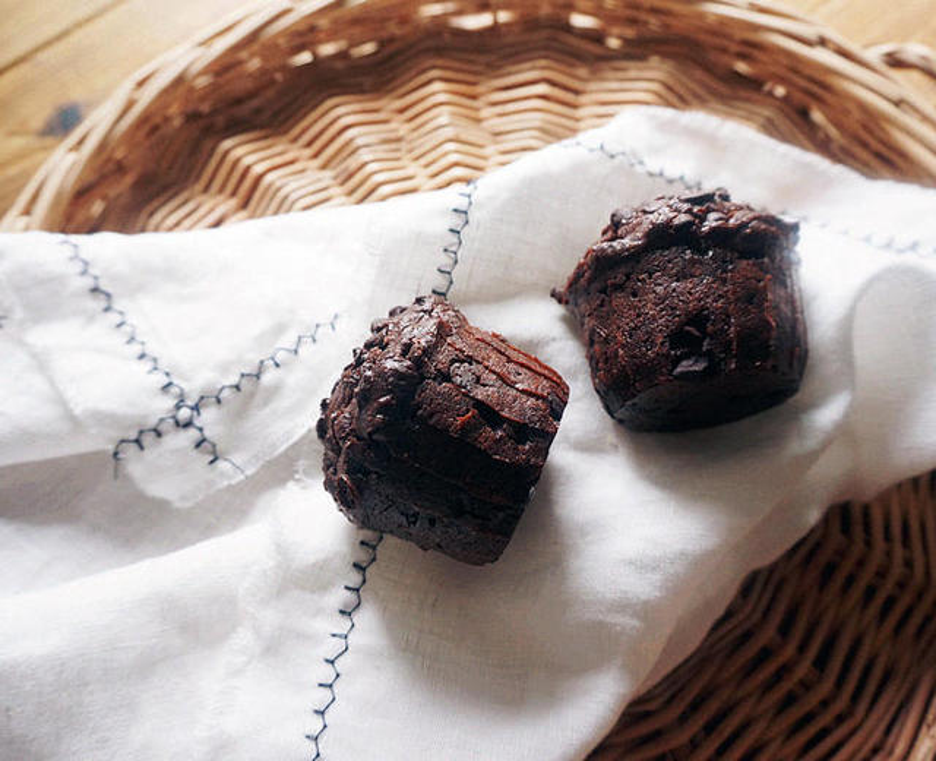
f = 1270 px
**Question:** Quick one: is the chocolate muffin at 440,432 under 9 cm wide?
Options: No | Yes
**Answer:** Yes

